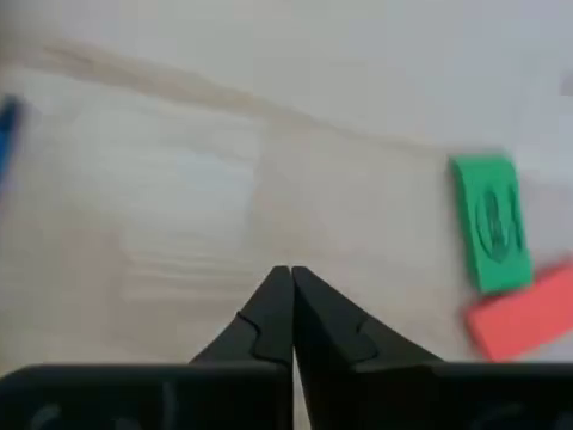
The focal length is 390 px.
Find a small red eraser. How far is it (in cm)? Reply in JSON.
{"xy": [519, 320], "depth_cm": 13.6}
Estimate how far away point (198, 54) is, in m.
0.143
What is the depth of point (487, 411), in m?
0.036
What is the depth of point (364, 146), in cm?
14.3
